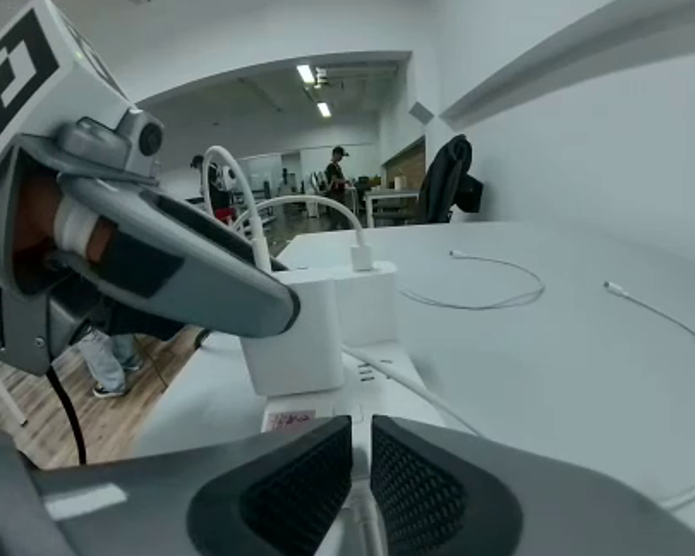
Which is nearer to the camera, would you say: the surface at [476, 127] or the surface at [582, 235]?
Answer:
surface at [582, 235]
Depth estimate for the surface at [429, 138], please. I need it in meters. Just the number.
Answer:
2.41
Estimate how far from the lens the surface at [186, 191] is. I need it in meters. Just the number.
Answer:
4.62
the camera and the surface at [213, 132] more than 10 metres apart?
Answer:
nope
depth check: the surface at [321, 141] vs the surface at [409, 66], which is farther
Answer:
surface at [321, 141]
